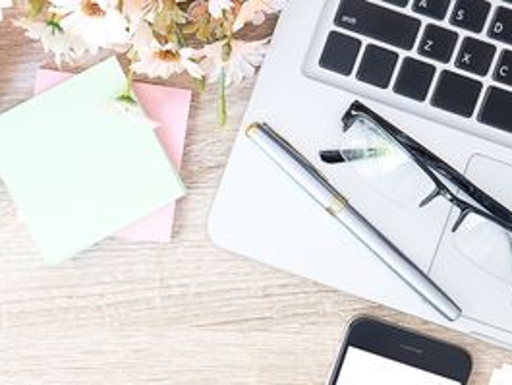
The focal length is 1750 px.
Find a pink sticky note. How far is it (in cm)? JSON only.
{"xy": [167, 132], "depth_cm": 86.6}
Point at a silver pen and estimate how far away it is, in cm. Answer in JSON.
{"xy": [348, 217], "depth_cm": 84.6}
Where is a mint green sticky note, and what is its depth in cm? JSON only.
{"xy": [80, 163], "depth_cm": 86.7}
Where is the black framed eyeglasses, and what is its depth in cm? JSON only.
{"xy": [470, 202], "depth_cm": 84.0}
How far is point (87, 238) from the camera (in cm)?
86.4
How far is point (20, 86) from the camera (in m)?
0.867
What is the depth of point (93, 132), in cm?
86.7
